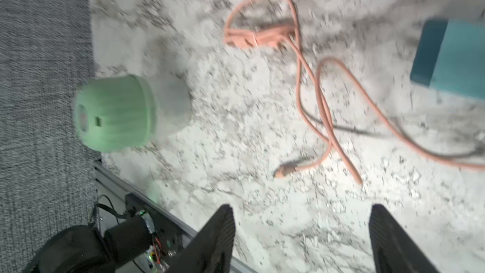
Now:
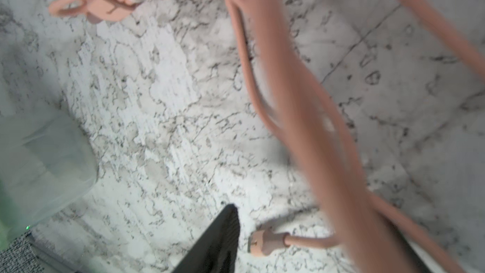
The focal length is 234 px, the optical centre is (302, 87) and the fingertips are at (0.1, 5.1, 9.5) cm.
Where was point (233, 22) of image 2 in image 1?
[297, 66]
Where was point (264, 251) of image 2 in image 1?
[283, 173]
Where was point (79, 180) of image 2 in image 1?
[171, 124]
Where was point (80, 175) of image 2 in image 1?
[174, 121]
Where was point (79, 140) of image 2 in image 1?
[185, 100]
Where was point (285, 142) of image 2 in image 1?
[306, 122]
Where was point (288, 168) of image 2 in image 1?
[304, 135]
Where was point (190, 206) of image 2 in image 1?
[245, 150]
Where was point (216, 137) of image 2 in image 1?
[272, 114]
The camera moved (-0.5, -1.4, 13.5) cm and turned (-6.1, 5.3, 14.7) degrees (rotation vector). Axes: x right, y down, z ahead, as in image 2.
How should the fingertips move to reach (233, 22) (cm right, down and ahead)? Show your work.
Match in image 1: (297, 66)
Lens distortion: small
Without the rotation = (297, 66) rotated by (6.1, -5.3, -14.7) degrees = (267, 45)
Shift in x = 267 - 233 = 34 px
Pixels from centre = 267 - 302 = -35 px
Depth = (focal length * move right - pixels from centre * move ahead) / shift = (234 * (-0.5) - (-35) * 13.5) / 34 = (-117 - (-472.5)) / 34 = 355.5 / 34 = 10.5 cm
Right of the camera ≈ -3.1 cm
Down from the camera ≈ -2.7 cm
Offset = (right, down, depth) - fingertips = (-3.1, -2.7, 10.5) - (0.1, 5.1, 9.5) = (-3.2, -7.8, 1.0) cm
Is that point where the fingertips would close? no
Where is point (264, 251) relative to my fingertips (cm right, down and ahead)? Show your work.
Match in image 1: (283, 173)
Lens distortion: small
Without the rotation = (283, 173) rotated by (6.1, -5.3, -14.7) degrees = (281, 151)
Shift in y = 151 - 251 = -100 px
Pixels from centre = 151 - 87 = 64 px
Depth = (focal length * move down - pixels from centre * move ahead) / shift = (234 * (-1.4) - 64 * 13.5) / (-100) = (-327.6 - 864) / (-100) = -1191.6 / (-100) = 11.9 cm
Right of the camera ≈ -1.9 cm
Down from the camera ≈ 7.8 cm
Offset = (right, down, depth) - fingertips = (-1.9, 7.8, 11.9) - (0.1, 5.1, 9.5) = (-2.0, 2.7, 2.4) cm
Is that point where the fingertips would close? no
